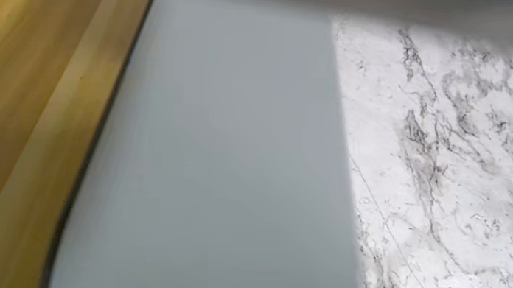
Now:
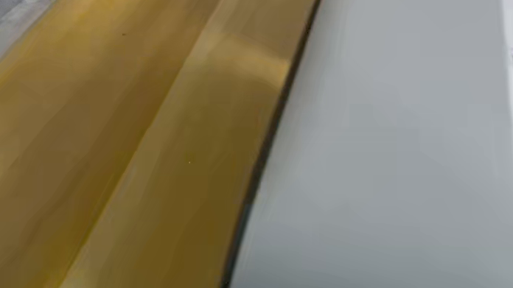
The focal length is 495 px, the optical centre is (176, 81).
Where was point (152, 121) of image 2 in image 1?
[18, 154]
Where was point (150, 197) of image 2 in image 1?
[16, 235]
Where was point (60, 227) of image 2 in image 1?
out of view
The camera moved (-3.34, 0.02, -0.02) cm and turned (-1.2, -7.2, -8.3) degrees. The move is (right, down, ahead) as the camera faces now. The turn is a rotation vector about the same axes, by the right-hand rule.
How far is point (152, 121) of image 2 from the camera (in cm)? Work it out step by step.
Same point in image 1: (18, 154)
Lens distortion: small
Without the rotation = (18, 154) rotated by (1.2, 7.2, 8.3) degrees = (77, 123)
Disparity in x = 77 − 152 = -75 px
Pixels from centre = 77 − 176 = -99 px
Depth = (focal length × move right − pixels from centre × move ahead) / disparity = (495 × (-3.34) − (-99) × (-0.02)) / (-75) = (-1653.3 − 1.98) / (-75) = -1655.28 / (-75) = 22.1 cm
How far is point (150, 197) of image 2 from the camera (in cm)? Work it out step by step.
Same point in image 1: (16, 235)
Lens distortion: small, but non-square pixels can throw off triangulation
Estimated depth ≈ 19.2 cm
